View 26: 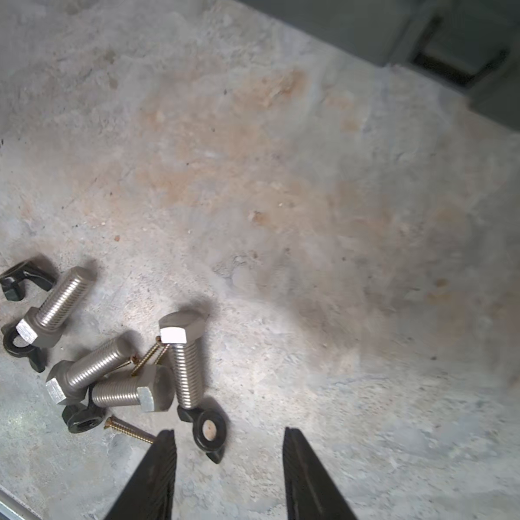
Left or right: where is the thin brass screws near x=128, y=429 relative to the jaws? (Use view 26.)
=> left
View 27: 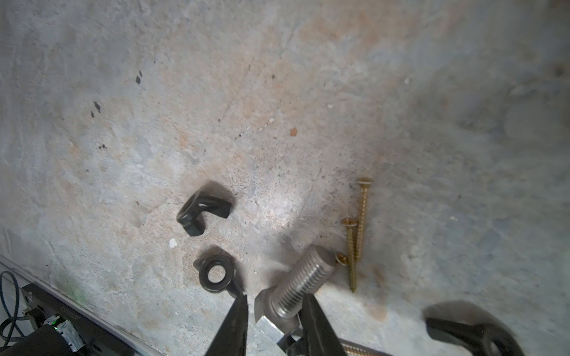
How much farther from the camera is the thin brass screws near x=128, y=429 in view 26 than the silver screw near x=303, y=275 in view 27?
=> 0.096 meters
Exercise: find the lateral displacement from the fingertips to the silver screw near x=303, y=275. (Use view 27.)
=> right by 0.015 meters
